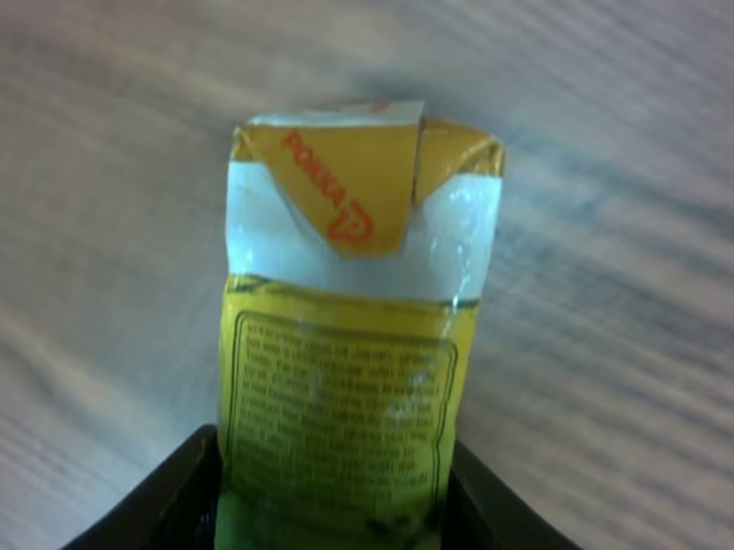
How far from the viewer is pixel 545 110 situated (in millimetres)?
118

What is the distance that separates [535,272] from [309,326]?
2.72 inches

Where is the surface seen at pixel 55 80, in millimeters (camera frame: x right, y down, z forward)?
(-77, -48, 115)

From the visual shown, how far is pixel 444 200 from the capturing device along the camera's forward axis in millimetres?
72

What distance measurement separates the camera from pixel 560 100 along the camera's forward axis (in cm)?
11.7

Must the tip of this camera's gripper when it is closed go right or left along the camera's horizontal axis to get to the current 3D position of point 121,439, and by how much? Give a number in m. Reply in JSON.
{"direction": "left", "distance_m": 0.055}

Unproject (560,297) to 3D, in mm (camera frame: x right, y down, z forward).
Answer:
(45, 5, 122)

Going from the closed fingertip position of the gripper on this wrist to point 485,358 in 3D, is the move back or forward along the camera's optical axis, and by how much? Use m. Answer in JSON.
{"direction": "forward", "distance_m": 0.029}

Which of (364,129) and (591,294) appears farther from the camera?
(591,294)

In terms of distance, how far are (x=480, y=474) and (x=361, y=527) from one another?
0.019 meters

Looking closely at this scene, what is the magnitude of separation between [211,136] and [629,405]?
120mm

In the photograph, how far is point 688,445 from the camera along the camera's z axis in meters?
0.126

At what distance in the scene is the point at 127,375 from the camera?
0.123m

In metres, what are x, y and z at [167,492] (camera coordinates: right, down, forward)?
(-0.027, 0.030, 0.066)

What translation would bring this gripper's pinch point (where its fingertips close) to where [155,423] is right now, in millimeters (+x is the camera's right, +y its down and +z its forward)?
(-46, 4, 30)

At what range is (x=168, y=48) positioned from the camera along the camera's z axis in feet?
0.377

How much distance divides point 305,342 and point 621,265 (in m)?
0.085

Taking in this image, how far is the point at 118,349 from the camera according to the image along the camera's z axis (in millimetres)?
122

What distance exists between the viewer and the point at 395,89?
117 mm

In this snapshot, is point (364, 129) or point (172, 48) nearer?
point (364, 129)

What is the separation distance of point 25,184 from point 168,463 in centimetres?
8.8

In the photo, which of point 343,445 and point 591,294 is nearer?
point 343,445

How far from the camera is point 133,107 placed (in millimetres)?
116

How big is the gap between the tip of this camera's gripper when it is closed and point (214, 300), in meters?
0.048

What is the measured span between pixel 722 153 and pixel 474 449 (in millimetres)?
89
